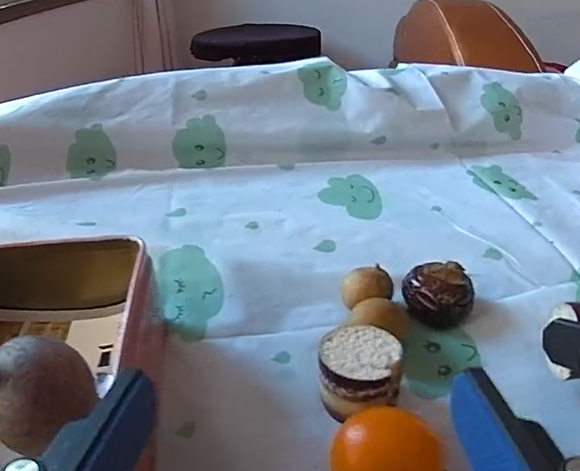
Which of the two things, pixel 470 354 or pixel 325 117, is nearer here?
pixel 470 354

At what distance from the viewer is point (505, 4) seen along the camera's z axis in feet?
6.891

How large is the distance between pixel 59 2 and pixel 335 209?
1759mm

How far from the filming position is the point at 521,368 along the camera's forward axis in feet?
0.638

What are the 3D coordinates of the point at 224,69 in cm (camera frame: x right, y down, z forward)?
(-6.0, -15.2, 41.2)

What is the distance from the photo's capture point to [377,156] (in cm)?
38.9

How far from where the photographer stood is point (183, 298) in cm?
24.0

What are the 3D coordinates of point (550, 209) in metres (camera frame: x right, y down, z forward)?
(0.196, -0.021, 0.318)

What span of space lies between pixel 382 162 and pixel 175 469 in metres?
0.298

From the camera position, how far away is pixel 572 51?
214.8 cm

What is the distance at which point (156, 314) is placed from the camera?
203mm

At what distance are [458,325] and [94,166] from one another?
0.296 metres

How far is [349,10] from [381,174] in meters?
2.217

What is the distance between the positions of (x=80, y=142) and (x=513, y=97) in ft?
1.325

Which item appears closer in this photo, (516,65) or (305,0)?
(516,65)

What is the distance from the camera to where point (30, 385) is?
13.9 centimetres

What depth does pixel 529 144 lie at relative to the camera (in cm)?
41.3

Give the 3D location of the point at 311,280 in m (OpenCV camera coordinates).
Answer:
(0.011, 0.024, 0.252)

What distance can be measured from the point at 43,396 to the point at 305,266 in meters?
0.159

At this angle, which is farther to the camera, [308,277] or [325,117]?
[325,117]

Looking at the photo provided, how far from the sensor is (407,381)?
194 mm

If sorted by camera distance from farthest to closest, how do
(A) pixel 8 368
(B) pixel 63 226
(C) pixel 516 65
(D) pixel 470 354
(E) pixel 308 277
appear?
(C) pixel 516 65
(B) pixel 63 226
(E) pixel 308 277
(D) pixel 470 354
(A) pixel 8 368

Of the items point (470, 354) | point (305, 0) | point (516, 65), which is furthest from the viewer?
point (305, 0)
